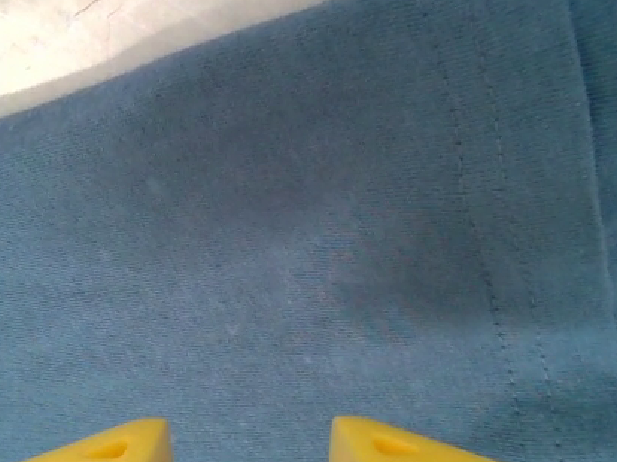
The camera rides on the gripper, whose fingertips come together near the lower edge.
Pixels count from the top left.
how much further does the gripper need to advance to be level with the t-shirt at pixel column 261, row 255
Approximately 1.3 inches.

